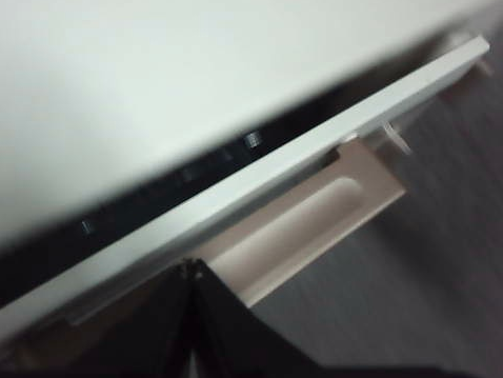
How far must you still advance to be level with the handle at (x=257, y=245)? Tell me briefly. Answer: It's 17 mm.
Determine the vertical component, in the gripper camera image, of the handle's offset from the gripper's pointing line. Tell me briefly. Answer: You need 5 mm up.
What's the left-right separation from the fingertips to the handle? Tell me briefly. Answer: Maybe 18 mm to the right.
